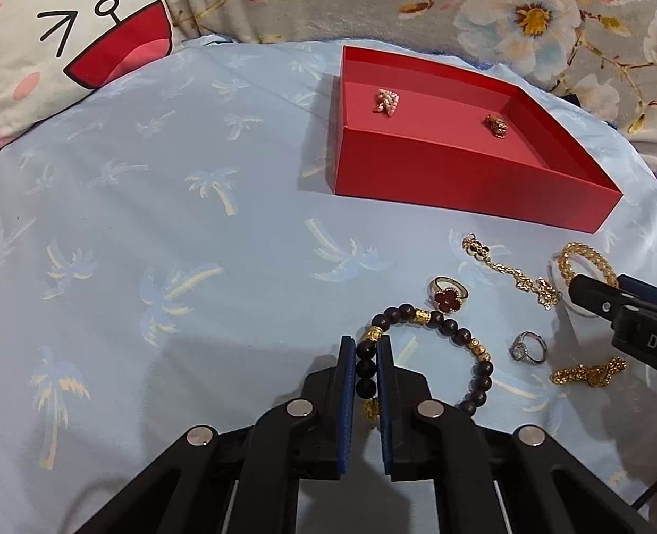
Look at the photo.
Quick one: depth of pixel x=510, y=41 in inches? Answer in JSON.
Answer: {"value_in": 15.2}
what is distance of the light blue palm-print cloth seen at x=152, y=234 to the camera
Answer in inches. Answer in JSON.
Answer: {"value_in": 6.6}
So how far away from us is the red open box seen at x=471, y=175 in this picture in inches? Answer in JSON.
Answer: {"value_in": 7.4}
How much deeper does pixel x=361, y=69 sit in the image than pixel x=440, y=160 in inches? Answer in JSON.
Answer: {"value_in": 6.3}
